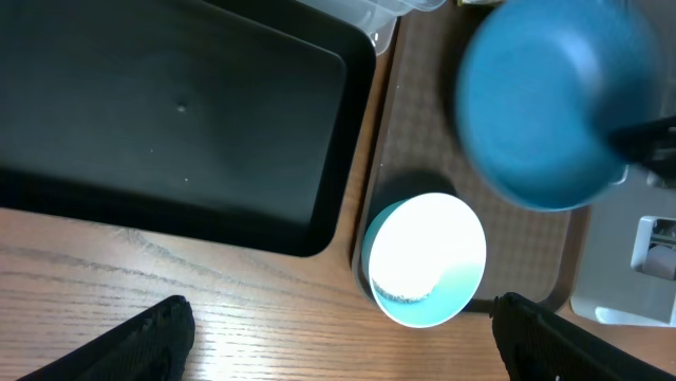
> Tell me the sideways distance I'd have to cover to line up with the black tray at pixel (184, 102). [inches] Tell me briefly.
Around 4.8 inches left.
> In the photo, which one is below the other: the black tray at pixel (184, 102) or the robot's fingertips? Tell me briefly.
In the photo, the robot's fingertips are below the black tray at pixel (184, 102).
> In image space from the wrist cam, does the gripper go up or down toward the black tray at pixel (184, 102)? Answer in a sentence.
Shift up.
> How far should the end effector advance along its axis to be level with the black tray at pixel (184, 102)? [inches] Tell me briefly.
Approx. 7.8 inches.
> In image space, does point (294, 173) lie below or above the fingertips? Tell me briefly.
Point (294, 173) appears above the fingertips in the 2D image.
